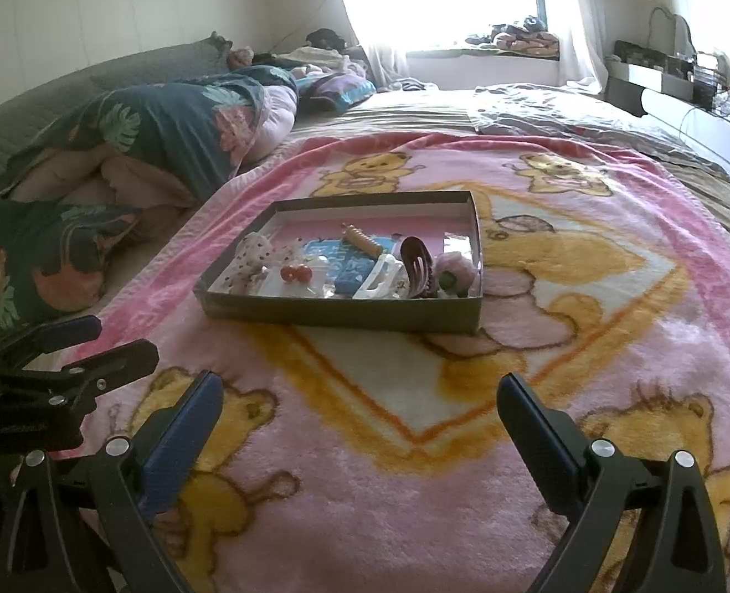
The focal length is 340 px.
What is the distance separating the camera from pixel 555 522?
152 mm

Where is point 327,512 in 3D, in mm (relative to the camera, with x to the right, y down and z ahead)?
(-23, 138, 184)

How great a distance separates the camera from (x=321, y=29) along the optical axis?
2.15 meters

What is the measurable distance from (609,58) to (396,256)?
114.10 inches

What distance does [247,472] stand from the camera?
20.9cm

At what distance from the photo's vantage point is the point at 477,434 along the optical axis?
21.3 cm

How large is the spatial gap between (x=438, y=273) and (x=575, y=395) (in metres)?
0.16

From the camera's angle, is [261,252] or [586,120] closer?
[261,252]

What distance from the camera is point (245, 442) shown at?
22.9 cm

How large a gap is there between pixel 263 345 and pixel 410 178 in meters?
0.41

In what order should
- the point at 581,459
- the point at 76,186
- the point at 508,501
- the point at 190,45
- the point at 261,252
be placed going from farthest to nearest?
1. the point at 190,45
2. the point at 76,186
3. the point at 261,252
4. the point at 508,501
5. the point at 581,459

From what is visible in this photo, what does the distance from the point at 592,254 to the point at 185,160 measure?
0.68 meters

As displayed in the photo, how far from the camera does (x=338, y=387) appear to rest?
0.27 m

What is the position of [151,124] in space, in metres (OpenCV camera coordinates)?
(-0.388, -0.309, 0.469)

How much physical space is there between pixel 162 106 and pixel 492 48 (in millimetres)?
2736

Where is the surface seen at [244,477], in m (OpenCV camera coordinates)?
(-0.084, 0.129, 0.206)

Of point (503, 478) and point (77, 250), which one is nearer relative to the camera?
point (503, 478)

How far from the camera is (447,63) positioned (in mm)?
2273

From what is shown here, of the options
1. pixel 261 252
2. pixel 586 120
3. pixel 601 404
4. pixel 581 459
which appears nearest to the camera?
pixel 581 459

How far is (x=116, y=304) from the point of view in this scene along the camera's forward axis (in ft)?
1.37

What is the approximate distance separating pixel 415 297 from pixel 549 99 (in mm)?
1407

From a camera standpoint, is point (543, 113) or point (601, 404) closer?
point (601, 404)

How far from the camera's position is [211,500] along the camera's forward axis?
0.20 meters
